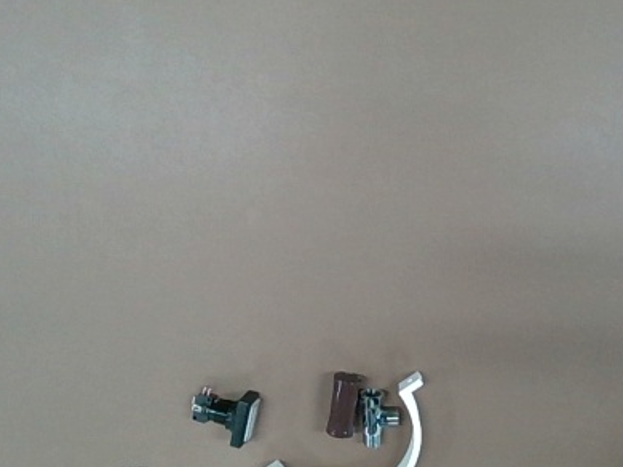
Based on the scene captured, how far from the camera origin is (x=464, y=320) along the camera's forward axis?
0.618 metres

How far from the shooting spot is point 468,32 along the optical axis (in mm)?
589

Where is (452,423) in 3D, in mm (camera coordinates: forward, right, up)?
(630, 149, -199)

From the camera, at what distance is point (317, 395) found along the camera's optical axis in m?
0.636

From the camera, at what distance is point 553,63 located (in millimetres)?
588

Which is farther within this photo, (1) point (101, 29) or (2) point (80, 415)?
(2) point (80, 415)

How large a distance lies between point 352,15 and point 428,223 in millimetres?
210

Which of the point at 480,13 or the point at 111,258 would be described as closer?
the point at 480,13

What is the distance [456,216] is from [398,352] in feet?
0.493

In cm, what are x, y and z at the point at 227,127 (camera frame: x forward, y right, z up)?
(61.2, -7.9, 10.1)

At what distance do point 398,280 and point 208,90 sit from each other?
0.853 feet

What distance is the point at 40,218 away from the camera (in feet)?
2.074

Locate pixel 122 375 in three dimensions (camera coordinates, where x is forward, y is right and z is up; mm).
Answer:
(645, -192, -145)

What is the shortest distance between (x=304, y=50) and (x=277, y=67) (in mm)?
31

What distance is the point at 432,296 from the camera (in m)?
0.618

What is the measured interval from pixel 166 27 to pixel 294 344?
32.8 cm

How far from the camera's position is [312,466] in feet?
2.113

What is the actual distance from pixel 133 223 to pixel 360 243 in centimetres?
22.4

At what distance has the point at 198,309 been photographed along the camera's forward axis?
24.92 inches

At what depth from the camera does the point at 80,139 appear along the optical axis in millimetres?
622
